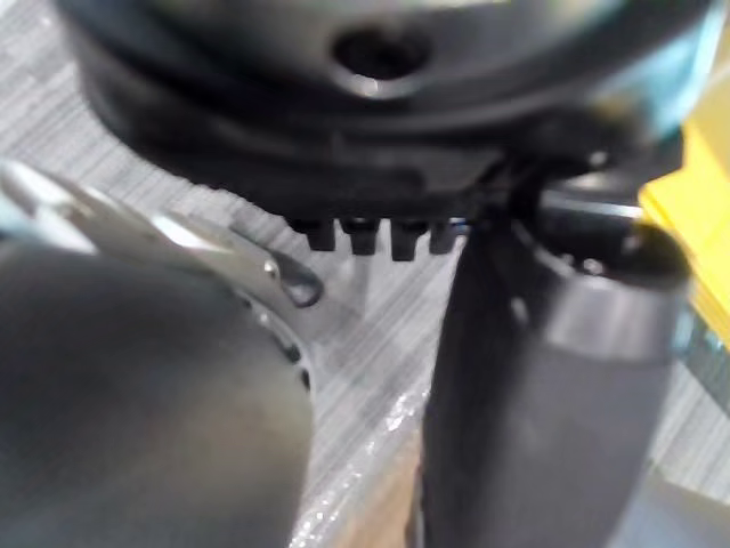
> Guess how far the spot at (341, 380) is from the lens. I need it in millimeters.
595 millimeters
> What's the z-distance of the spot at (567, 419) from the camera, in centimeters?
4.8 centimeters
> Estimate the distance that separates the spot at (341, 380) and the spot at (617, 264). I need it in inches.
22.8 inches
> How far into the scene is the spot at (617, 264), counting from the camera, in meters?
0.045 meters
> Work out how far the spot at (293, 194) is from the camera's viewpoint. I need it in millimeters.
58 millimeters
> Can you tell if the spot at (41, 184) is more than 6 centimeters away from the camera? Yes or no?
Yes
